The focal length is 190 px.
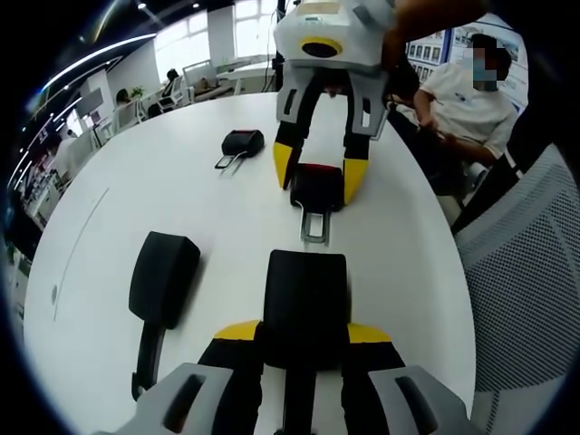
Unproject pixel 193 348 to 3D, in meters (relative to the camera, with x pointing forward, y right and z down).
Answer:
(0.108, -0.079, 0.087)

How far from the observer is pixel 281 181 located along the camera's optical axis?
0.20 metres

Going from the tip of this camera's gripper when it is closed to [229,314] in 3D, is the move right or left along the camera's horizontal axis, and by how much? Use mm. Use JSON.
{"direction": "left", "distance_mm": 56}

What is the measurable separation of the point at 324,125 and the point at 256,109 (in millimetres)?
188

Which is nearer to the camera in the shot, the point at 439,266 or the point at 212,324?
the point at 212,324

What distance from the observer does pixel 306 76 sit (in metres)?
0.13

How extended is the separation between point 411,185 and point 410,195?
2.4 centimetres

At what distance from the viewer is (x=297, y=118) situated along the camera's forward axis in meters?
0.16

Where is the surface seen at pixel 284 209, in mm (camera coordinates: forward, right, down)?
(186, -15, -22)

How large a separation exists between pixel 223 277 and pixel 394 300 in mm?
139

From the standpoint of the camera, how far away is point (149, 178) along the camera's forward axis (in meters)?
0.23

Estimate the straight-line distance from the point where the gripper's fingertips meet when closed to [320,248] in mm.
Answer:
65

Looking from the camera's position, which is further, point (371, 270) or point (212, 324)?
point (371, 270)

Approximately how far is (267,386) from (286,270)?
0.274ft

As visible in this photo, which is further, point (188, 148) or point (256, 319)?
point (188, 148)

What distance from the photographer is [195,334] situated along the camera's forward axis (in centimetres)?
11.4

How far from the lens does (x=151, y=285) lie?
10.7cm

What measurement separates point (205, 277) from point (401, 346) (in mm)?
166

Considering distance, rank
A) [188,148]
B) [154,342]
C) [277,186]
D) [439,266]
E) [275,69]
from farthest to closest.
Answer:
[275,69] → [188,148] → [277,186] → [439,266] → [154,342]

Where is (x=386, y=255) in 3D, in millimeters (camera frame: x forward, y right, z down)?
(158, 77, 20)

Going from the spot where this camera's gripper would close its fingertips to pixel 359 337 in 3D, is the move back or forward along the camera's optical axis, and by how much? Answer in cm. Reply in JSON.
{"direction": "back", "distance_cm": 3.1}

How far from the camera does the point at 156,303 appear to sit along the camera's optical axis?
0.10 meters

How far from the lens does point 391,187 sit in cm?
21.1

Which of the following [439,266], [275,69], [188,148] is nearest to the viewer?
[439,266]

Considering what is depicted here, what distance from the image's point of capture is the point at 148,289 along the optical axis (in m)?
0.10

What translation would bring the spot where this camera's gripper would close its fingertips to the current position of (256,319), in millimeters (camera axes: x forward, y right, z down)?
(10, -35, 4)

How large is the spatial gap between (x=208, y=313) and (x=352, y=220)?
0.15 metres
